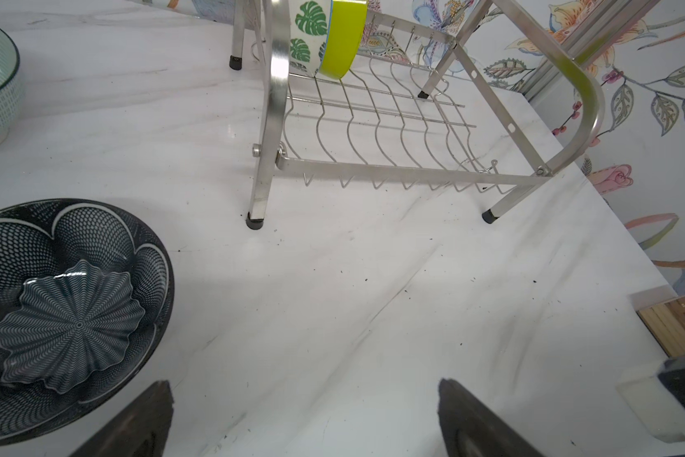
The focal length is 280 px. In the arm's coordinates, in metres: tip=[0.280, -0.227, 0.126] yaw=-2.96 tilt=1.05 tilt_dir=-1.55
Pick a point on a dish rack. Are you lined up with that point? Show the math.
Dish rack: at (388, 101)
Spot straight below the gripper: (254, 415)
Offset right in the picture: about 0.170 m
Offset up in the picture: about 0.397 m
Picture right, in the arm's axes = (cos(yaw), sin(yaw)) = (cos(-2.96), sin(-2.96)) = (-0.984, -0.181)
Picture up, in the arm's axes = (-sin(yaw), cos(yaw)) = (0.181, -0.984)
Move = offset right * picture right + offset up * picture up = 0.170 * (-0.984, -0.181) + 0.397 * (0.181, -0.984) = (-0.095, -0.421) m
Target = tip + move = (0.280, -0.227) + (-0.095, -0.421) = (0.185, -0.648) m
Distance to move = sqrt((-0.095)^2 + (-0.421)^2) = 0.432 m
Lined up (within 0.02 m)? 0.432 >= 0.02, so no
